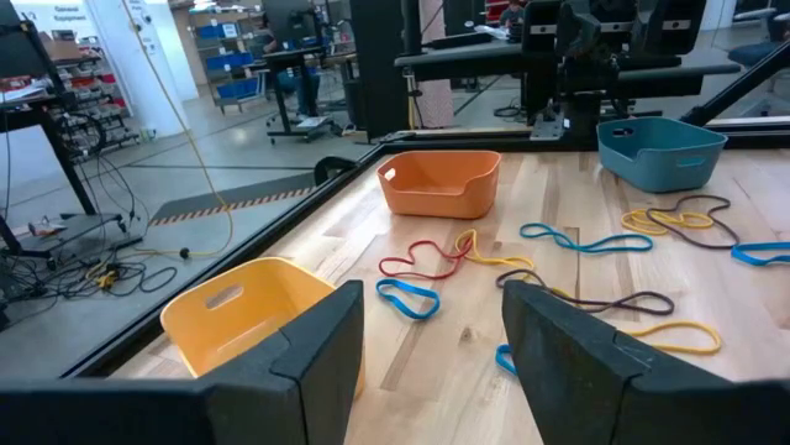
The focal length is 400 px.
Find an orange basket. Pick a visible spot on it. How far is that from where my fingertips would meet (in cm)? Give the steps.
Where the fingertips would meet: pixel (435, 296), depth ≈ 11.0 cm
Orange basket: pixel (437, 183), depth ≈ 59.3 cm
Ahead = object depth − fingertip depth = 59.3 − 11.0 = 48.3 cm
Right of the fingertips ≈ 4.8 cm
Down from the fingertips ≈ -8.2 cm
Straight-line distance = √(ahead² + right² + down²) = √(48.3² + 4.8² + (-8.2)²) = 49.2 cm
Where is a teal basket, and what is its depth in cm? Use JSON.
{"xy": [659, 152], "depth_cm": 46.5}
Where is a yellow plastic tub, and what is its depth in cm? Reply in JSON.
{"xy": [228, 313], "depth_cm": 34.3}
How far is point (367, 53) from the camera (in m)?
3.520
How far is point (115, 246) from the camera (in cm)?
271.7
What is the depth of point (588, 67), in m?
0.612
